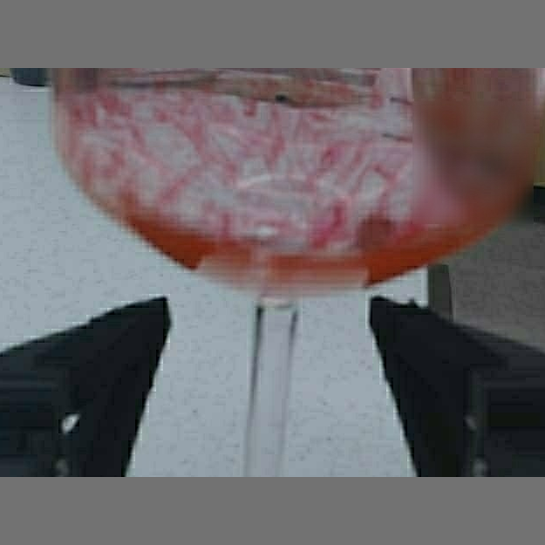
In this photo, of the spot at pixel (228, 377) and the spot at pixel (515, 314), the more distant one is the spot at pixel (515, 314).
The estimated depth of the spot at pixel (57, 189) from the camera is 45.4 cm.
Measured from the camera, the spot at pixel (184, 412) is 23.5 cm away.
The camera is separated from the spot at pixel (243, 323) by 29.6 cm.
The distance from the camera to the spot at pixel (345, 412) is 23.9 cm.
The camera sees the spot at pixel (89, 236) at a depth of 38.1 cm.
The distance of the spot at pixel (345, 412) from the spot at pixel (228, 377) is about 5.4 cm.
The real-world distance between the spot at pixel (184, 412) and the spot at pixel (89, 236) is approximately 18.7 cm.
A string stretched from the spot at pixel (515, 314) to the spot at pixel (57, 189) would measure 189.9 cm.
